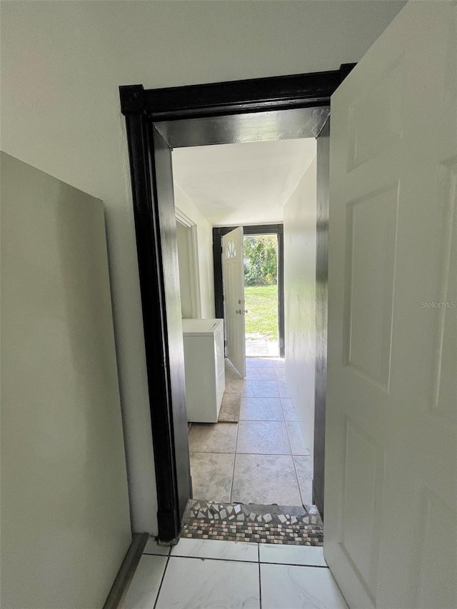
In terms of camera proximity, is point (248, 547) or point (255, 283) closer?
point (248, 547)

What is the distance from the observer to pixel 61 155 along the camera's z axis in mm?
999

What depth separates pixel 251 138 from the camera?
3.77ft

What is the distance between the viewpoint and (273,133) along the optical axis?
3.66 feet

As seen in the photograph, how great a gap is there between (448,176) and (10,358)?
1.09 meters

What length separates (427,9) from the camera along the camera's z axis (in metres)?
0.53

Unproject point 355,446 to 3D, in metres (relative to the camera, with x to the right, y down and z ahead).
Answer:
(0.44, 0.50, 0.85)

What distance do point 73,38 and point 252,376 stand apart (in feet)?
11.3

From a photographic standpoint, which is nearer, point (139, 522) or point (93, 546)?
point (93, 546)

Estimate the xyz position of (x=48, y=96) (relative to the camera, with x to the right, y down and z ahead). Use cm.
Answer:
(-71, -82, 96)

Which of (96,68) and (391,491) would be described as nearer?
(391,491)

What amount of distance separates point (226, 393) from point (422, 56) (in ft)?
9.93

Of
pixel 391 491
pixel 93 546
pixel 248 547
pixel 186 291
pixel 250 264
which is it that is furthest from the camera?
pixel 250 264

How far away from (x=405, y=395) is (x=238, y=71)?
48.0 inches

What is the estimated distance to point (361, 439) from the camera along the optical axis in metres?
0.82

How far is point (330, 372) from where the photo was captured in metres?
0.99

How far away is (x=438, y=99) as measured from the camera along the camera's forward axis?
0.52 m

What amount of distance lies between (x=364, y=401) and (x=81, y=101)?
1.52 metres

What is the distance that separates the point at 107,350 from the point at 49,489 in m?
0.46

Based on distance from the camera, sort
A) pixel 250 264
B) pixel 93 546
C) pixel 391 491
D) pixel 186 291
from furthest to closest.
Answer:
pixel 250 264 → pixel 186 291 → pixel 93 546 → pixel 391 491

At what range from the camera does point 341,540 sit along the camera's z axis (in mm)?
963

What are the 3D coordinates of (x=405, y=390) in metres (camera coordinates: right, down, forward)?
(0.46, 0.22, 0.64)

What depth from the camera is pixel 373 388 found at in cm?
75
